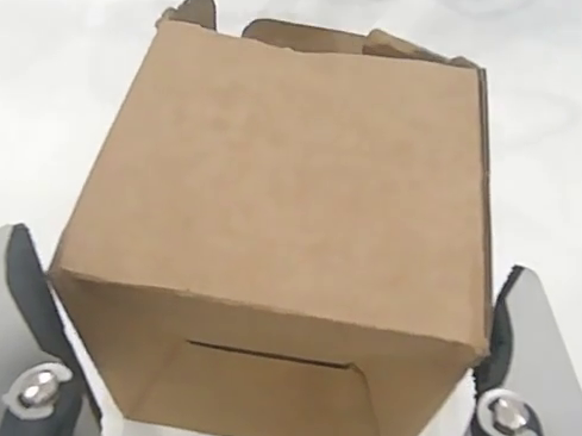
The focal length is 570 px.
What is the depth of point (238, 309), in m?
0.10
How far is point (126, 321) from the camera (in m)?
0.11
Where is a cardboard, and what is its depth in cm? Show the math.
Position in the image: (269, 262)
Edges: (87, 180), (491, 289)
Span in pixels = sqrt((491 - 87)**2 + (289 - 180)**2) = 418 px
True span ~ 7.8 cm
Distance = focal length * true span / span in pixels = 570 * 7.8 / 418 = 10.6 cm
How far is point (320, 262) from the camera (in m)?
0.10
